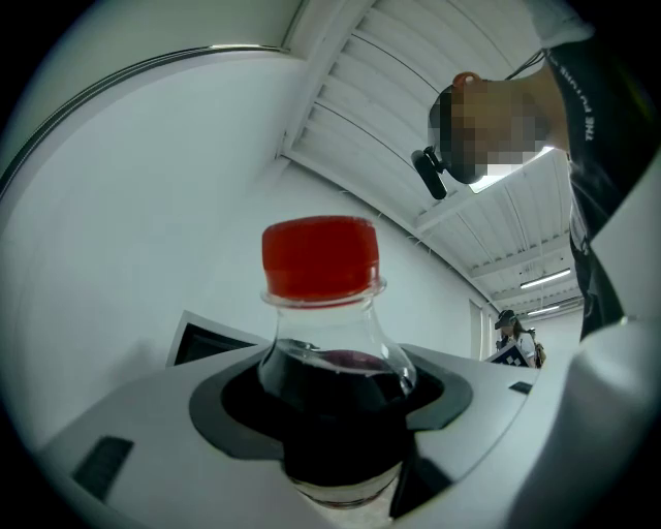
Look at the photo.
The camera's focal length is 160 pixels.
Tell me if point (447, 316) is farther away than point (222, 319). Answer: Yes.
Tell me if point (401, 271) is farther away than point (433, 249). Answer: No.
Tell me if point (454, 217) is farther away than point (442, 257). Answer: No.
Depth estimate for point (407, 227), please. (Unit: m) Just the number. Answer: 1.94
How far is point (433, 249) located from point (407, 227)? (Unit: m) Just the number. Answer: 0.66
